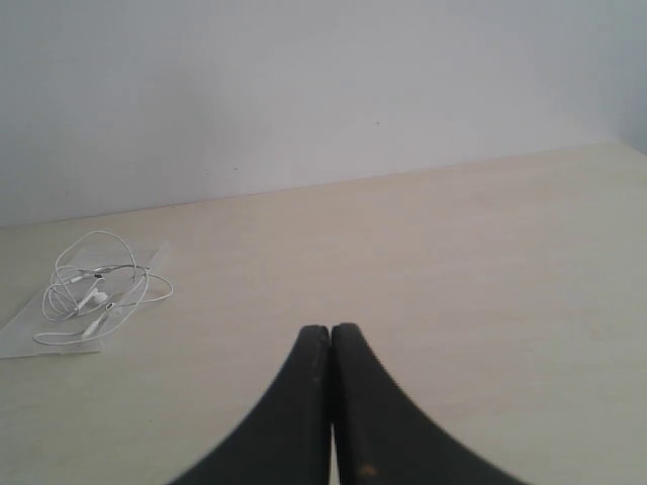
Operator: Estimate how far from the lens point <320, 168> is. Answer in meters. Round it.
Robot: 0.72
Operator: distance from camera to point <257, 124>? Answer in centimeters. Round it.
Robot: 68
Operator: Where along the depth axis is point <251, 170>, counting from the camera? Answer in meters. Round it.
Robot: 0.72
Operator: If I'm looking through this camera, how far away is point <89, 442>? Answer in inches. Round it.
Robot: 15
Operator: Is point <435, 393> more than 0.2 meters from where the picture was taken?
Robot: Yes.
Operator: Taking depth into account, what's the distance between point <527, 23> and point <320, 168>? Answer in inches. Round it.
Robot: 13
